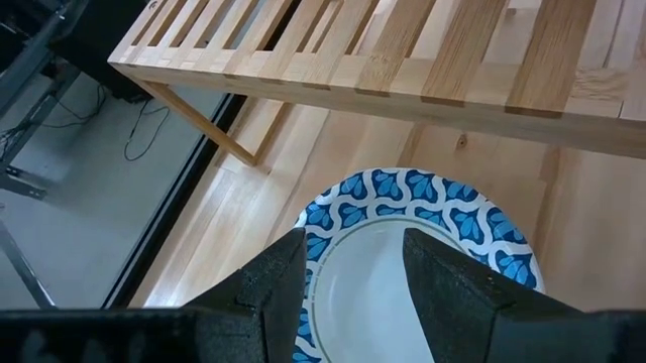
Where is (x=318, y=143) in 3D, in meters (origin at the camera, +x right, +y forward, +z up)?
(-0.008, 0.345, 0.043)

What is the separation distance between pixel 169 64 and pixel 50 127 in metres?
3.30

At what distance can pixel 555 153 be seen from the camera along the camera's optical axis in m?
0.24

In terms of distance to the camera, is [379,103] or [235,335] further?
[379,103]

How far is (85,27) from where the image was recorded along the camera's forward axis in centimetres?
183.1

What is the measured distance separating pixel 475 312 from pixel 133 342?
58mm

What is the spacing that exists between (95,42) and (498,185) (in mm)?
2340

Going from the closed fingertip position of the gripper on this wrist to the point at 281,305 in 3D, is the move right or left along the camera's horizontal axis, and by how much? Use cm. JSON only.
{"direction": "left", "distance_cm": 2.0}

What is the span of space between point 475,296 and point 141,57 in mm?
246

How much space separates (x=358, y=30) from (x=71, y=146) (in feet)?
9.85

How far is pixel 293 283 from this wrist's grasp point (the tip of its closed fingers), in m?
0.03

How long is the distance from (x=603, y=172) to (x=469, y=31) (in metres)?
0.19

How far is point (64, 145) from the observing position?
2.48 metres

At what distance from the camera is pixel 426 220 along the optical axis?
9.75 inches

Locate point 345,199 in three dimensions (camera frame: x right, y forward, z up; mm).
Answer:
(16, 260, -11)

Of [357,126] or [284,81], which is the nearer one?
[284,81]

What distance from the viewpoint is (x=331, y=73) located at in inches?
5.41

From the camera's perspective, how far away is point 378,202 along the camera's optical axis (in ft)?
0.84

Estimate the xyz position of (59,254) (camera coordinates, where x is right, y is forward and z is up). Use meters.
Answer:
(-1.629, 1.972, -0.426)

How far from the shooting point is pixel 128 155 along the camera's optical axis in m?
2.07

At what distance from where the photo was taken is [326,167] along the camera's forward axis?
12.88 inches

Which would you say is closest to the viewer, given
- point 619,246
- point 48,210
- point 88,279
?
point 619,246

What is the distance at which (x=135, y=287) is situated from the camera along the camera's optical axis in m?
0.36

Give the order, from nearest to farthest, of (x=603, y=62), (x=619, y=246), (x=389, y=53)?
1. (x=603, y=62)
2. (x=389, y=53)
3. (x=619, y=246)

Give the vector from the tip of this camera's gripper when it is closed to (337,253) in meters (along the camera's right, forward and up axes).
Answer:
(0.000, 0.159, -0.037)

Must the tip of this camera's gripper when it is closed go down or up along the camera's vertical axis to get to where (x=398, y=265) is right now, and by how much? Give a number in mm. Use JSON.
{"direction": "down", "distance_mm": 43}

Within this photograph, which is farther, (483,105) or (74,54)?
(74,54)
